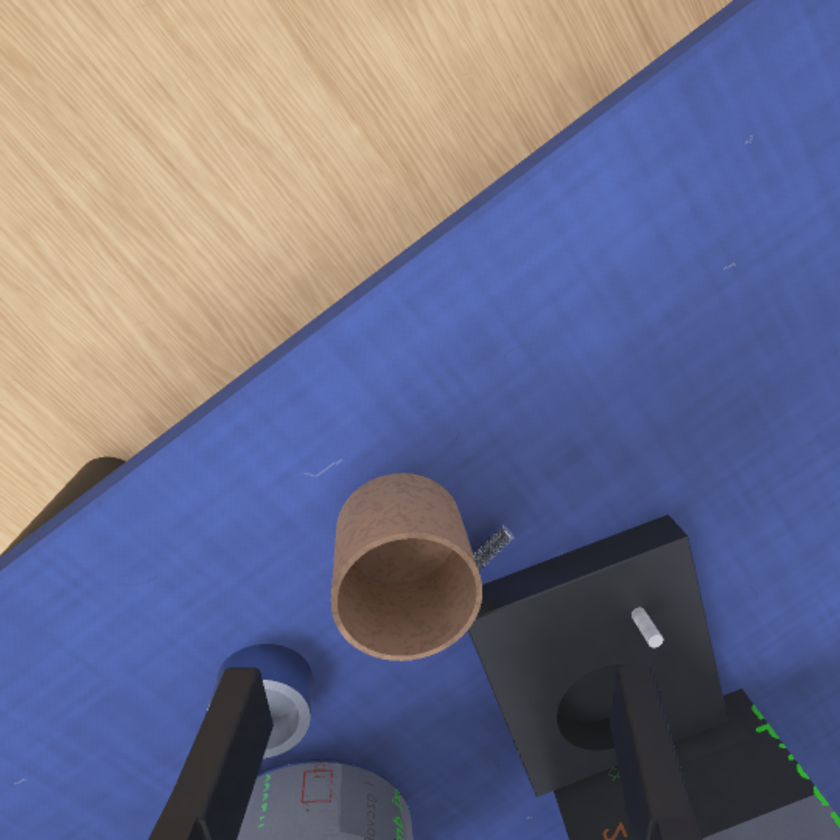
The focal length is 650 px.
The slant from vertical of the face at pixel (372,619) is 1 deg.
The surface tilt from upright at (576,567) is 0 deg.
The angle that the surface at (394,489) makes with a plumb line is 1 deg.
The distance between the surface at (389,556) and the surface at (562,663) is 7.0 cm.
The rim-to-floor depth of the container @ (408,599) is 3.5 cm.
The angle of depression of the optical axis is 69 deg.
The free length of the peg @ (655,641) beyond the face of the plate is 1.4 cm.
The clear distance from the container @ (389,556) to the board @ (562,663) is 1.3 cm.
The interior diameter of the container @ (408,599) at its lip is 3.7 cm.
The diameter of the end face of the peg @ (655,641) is 0.5 cm.
